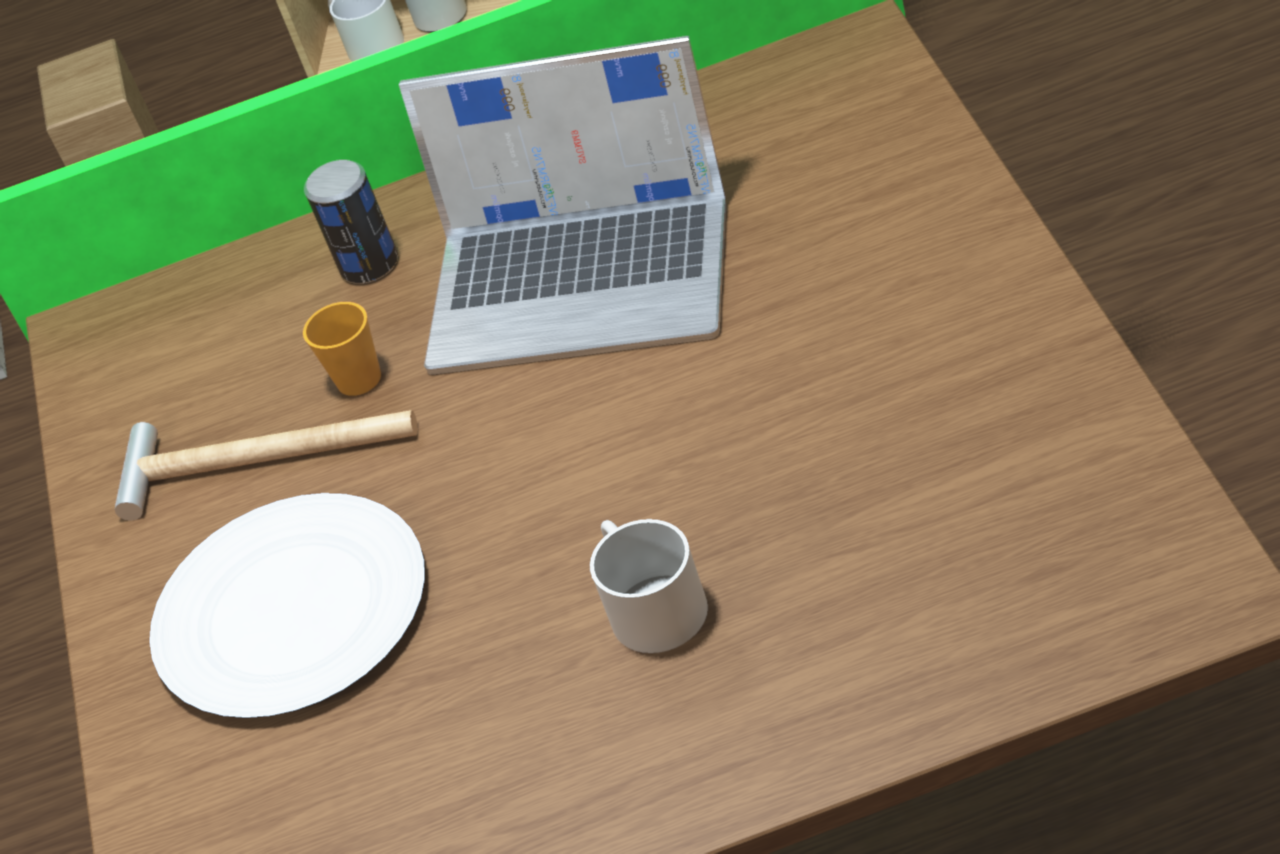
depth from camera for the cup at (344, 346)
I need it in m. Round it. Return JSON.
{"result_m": 2.3}
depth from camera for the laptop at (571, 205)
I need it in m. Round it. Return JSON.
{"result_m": 2.5}
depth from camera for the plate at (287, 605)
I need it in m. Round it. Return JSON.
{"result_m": 2.2}
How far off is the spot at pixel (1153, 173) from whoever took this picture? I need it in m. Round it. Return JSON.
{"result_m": 3.7}
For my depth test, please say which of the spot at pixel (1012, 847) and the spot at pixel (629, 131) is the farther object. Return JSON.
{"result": "spot at pixel (1012, 847)"}
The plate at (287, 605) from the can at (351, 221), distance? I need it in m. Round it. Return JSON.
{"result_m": 0.5}
